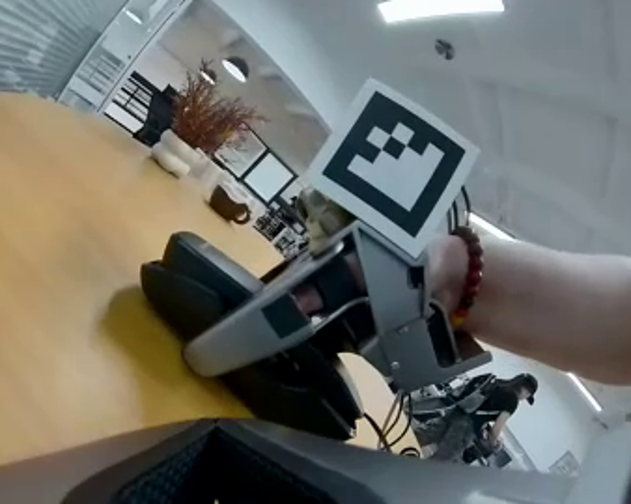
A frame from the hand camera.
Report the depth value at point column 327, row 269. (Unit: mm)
146 mm.
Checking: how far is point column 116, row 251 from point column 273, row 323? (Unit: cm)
17.6 cm.
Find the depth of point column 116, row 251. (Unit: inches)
8.3 in.
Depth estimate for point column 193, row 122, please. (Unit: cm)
57.0 cm.
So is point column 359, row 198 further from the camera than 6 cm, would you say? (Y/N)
Y.
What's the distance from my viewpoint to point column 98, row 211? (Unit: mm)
233 mm.
